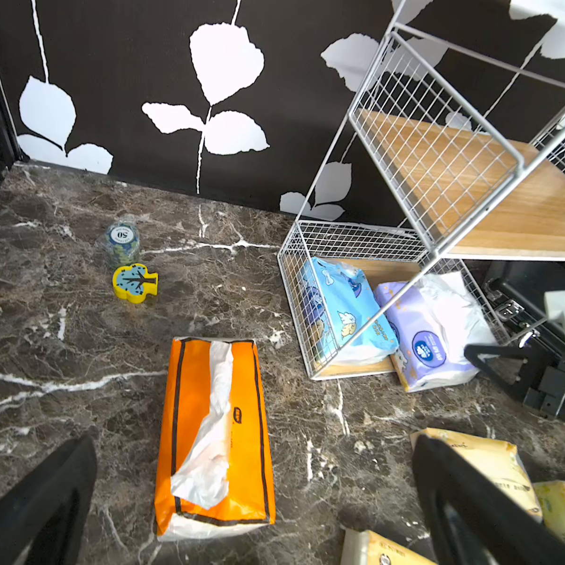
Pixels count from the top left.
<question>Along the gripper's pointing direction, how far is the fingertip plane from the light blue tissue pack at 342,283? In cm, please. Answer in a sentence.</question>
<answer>The remaining forward travel before the fingers are even with the light blue tissue pack at 342,283 is 32 centimeters.</answer>
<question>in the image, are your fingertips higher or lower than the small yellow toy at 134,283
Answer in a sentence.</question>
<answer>The fingertips are lower in the image.</answer>
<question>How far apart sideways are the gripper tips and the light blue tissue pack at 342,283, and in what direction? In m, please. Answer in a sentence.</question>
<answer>To line the gripper up with the light blue tissue pack at 342,283, it needs to move 0.11 meters to the right.</answer>
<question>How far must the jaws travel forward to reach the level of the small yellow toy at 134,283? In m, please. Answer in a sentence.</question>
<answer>The fingertips would come level with the small yellow toy at 134,283 after a forward move of 0.30 meters.</answer>
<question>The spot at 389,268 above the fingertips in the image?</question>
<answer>Yes.</answer>
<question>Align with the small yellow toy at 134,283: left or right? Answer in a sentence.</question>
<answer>With respect to the fingers, the small yellow toy at 134,283 is located on the left.</answer>
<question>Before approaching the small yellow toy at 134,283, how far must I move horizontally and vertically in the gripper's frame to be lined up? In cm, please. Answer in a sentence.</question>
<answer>The gripper should go 16 centimeters to the left and 11 centimeters down.</answer>
